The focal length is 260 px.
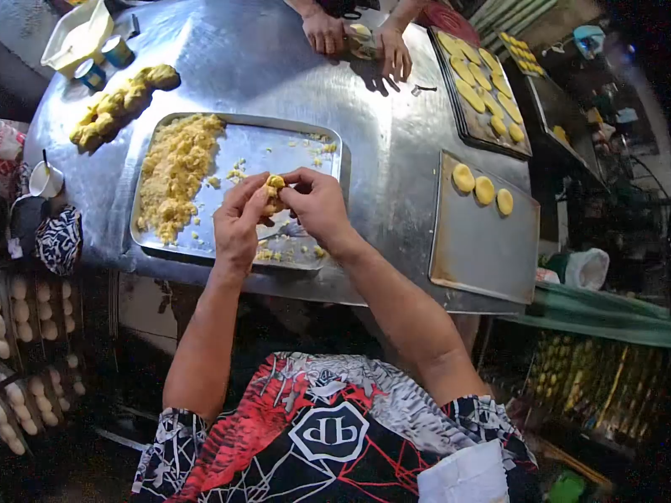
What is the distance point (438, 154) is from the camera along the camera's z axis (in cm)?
58.7

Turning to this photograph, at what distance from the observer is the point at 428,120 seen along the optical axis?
1.931 feet

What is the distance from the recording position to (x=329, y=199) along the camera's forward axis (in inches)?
13.71

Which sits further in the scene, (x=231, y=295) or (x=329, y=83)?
(x=329, y=83)

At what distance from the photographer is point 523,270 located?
59.8cm

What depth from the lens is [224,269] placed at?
32.1 centimetres

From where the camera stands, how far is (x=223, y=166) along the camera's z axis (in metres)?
0.464

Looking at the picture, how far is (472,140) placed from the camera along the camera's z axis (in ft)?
1.998

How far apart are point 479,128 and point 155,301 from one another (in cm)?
163.5

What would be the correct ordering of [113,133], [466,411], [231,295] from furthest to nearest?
[113,133], [231,295], [466,411]

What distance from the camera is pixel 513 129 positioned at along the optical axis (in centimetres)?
64.7

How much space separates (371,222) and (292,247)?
17.0cm

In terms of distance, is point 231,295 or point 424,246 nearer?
point 231,295

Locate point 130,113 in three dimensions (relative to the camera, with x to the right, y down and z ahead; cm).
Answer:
(-45.5, -33.2, 38.9)

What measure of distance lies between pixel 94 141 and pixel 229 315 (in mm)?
560

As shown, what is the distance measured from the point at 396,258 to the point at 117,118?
0.722 metres

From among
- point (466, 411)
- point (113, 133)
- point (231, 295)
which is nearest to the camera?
point (466, 411)

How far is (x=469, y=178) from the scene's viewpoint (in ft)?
1.891

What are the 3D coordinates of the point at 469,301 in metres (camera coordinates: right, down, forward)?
(0.337, 0.118, 0.569)

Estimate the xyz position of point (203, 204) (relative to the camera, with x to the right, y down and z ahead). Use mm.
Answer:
(-257, -96, 452)

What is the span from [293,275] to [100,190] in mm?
497

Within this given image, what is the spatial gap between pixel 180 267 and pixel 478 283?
0.673 m

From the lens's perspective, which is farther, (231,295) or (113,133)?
(113,133)
